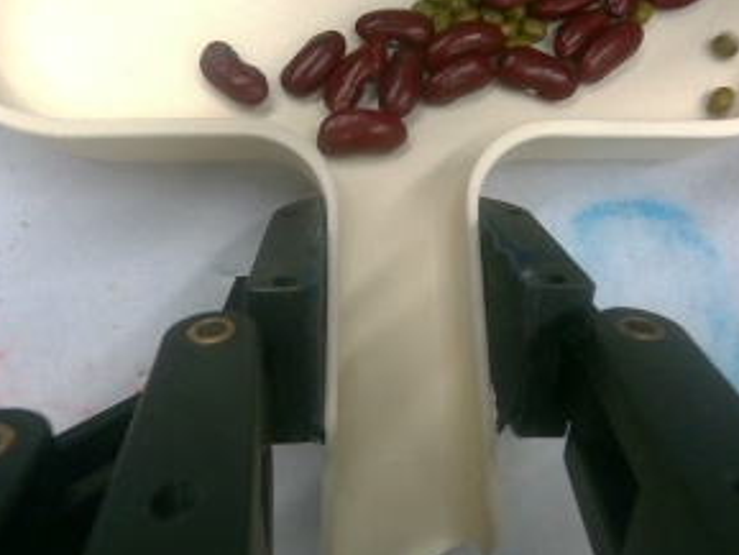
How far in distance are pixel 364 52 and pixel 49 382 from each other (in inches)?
3.41

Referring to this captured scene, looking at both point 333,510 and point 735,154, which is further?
point 735,154

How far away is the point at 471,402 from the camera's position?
0.09m

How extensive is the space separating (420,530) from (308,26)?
96 millimetres

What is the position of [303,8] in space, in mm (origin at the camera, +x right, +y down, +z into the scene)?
(-13, -53, 109)

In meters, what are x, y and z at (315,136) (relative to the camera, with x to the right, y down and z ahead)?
(-0.010, -0.027, 0.105)

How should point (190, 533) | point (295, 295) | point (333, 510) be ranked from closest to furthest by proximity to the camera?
1. point (190, 533)
2. point (295, 295)
3. point (333, 510)

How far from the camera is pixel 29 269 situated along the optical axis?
10.8cm

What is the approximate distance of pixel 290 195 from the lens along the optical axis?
0.11 m

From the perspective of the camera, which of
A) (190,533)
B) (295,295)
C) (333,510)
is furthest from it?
(333,510)

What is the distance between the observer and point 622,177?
0.380 feet

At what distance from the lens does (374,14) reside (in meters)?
0.11

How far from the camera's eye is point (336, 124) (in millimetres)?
101

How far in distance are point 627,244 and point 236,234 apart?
80 mm

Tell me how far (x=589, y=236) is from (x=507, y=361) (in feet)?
0.17

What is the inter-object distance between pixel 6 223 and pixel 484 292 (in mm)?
94

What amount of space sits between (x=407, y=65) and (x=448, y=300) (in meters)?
0.04

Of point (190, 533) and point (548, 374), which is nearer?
point (190, 533)

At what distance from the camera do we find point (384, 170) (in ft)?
0.34

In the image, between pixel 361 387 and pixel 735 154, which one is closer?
pixel 361 387

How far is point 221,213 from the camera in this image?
0.366 feet

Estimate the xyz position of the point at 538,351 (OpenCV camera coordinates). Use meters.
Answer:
(0.021, 0.009, 0.069)

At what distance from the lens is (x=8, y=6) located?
10.5 cm
